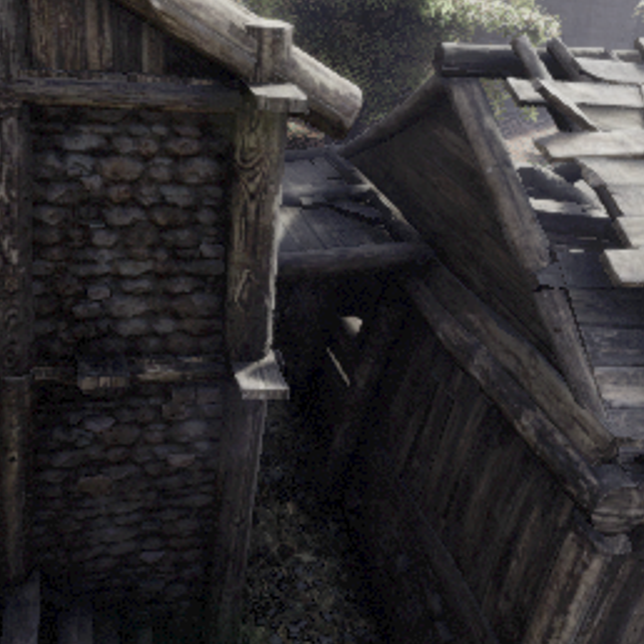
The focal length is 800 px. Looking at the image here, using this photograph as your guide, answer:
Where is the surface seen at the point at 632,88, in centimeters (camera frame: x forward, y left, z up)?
(1027, -385, 298)

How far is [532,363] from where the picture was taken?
30.0 ft

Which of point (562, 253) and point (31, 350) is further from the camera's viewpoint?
point (562, 253)

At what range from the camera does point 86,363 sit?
7.84 m

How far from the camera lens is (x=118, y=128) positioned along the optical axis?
277 inches

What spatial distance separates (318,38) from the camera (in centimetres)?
1669

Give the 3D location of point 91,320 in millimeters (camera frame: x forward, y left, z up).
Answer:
(7824, 2332, 33)

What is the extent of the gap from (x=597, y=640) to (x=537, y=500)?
157 cm

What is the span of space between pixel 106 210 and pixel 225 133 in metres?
1.36

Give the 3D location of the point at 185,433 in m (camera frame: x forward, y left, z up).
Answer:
(8.81, 1.53, -1.19)

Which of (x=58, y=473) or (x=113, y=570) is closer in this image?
(x=58, y=473)

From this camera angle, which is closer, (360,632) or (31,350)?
(31,350)

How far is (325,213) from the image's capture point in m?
13.0

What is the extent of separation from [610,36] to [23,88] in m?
30.0

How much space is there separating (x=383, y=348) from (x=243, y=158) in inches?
211

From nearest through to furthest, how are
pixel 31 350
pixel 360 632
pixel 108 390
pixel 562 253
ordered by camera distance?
pixel 31 350, pixel 108 390, pixel 562 253, pixel 360 632

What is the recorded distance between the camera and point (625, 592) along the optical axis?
883 cm

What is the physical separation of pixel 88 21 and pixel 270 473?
8.81 m

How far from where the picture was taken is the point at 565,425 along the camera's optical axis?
338 inches

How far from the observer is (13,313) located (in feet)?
24.2

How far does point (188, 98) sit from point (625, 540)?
5927 mm

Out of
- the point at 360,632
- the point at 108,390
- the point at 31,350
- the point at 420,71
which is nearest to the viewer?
the point at 31,350

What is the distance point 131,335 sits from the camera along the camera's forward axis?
8054mm
